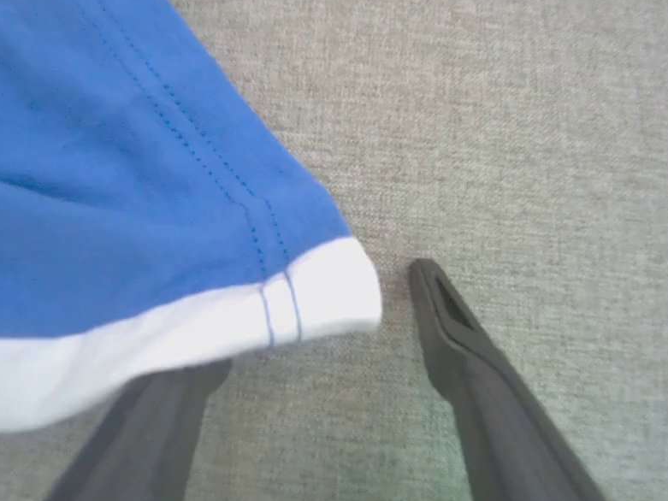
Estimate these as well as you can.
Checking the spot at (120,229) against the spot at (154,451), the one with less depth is the spot at (154,451).
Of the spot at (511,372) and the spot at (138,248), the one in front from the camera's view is the spot at (511,372).
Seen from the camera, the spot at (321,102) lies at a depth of eleven centimetres.
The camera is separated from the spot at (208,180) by ten centimetres.
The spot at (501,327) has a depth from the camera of ten centimetres.
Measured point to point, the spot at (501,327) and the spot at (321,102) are seven centimetres apart.
